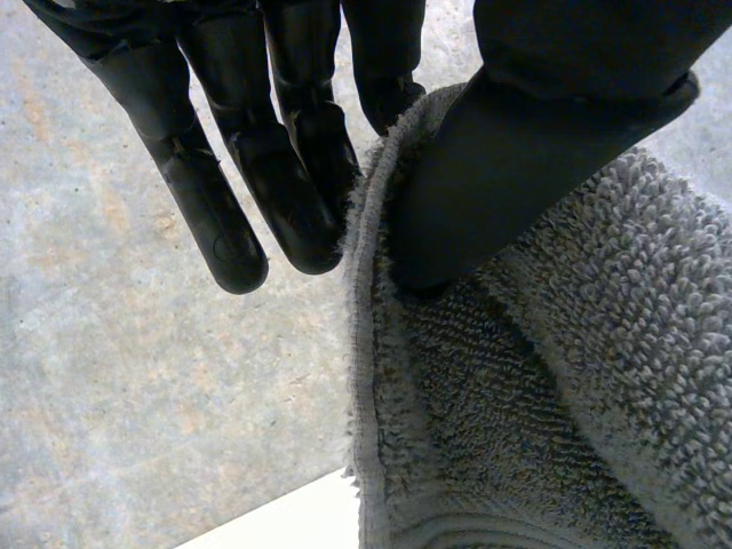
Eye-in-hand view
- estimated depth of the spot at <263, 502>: 61.9 cm
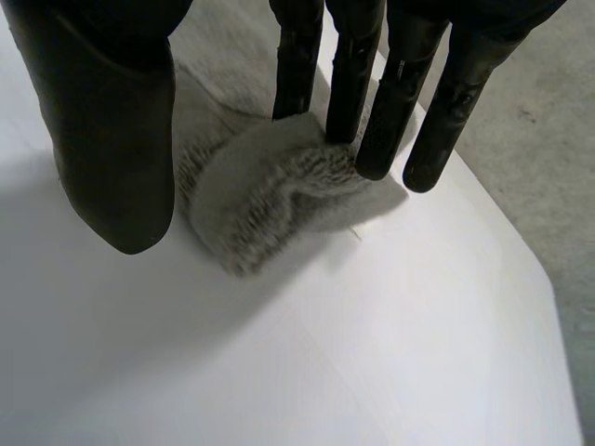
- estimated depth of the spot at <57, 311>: 9.6 cm
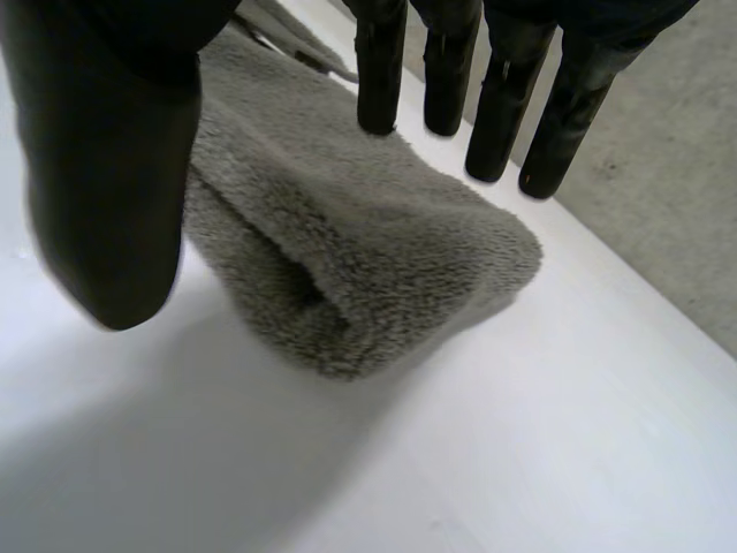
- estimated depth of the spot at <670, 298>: 57.8 cm
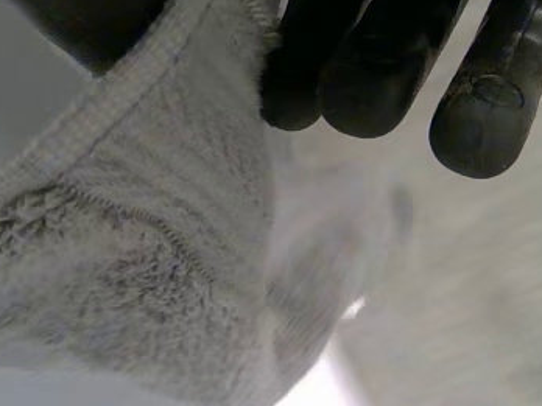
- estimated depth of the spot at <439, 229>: 53.3 cm
